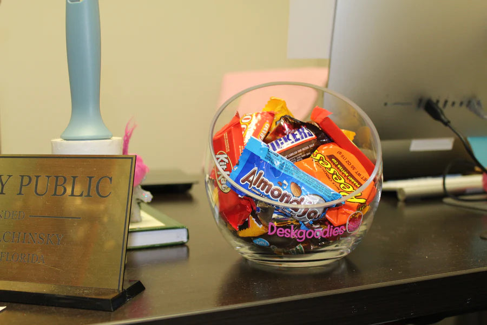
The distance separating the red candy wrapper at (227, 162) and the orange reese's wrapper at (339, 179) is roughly 9.4 cm.
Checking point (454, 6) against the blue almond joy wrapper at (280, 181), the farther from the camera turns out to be point (454, 6).
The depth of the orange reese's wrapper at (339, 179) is 55.7 cm.
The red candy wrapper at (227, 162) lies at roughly 55.9 cm from the camera.
